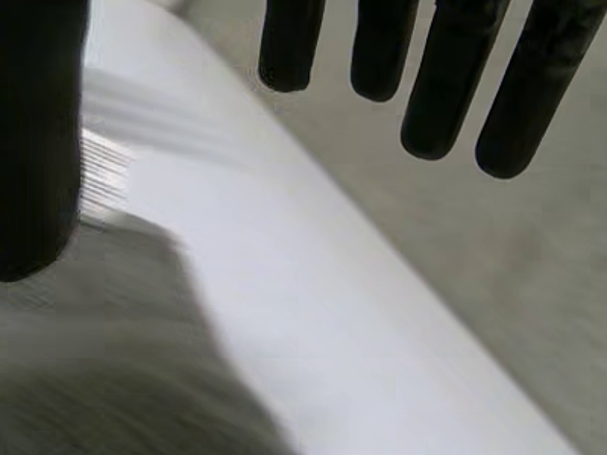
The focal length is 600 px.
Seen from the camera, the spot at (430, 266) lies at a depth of 26 inches.
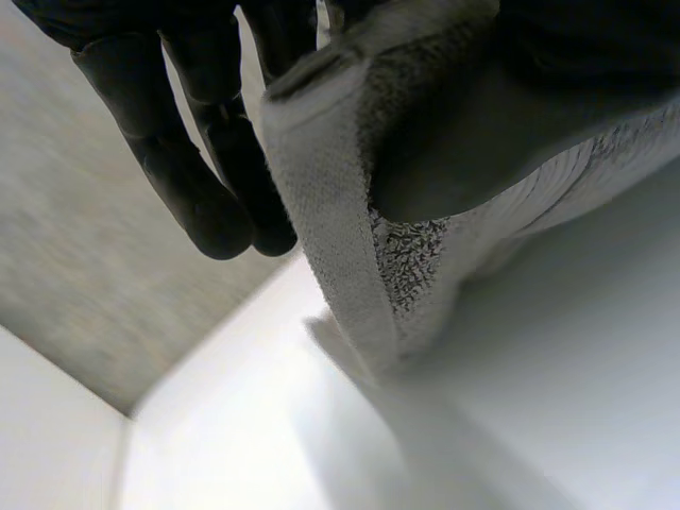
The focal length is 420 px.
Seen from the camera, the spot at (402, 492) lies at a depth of 10 inches.
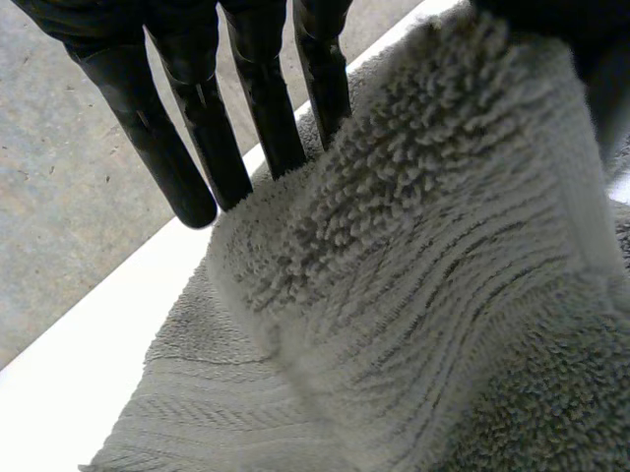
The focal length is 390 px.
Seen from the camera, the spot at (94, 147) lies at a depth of 20 inches.
